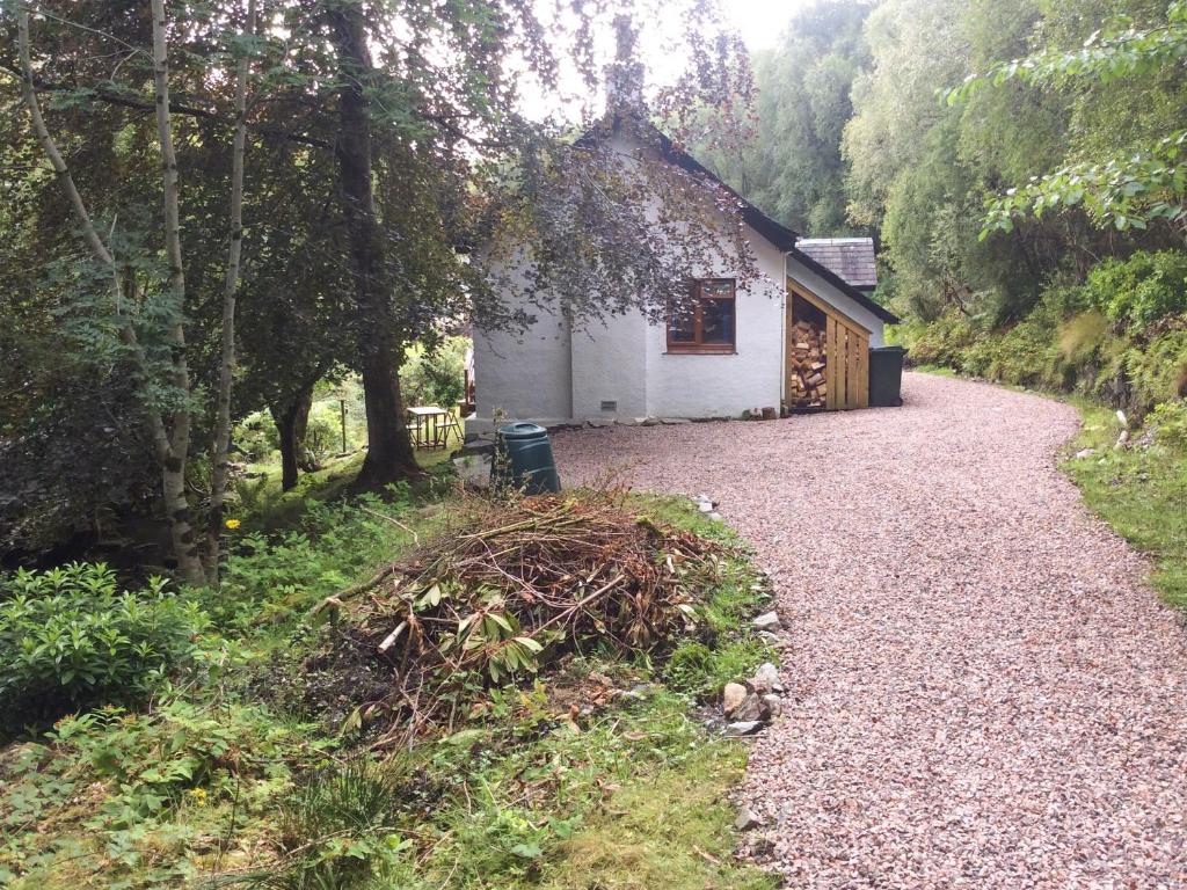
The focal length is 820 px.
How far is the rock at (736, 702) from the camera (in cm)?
456.6
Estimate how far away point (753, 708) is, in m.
4.39
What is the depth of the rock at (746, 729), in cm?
426.2
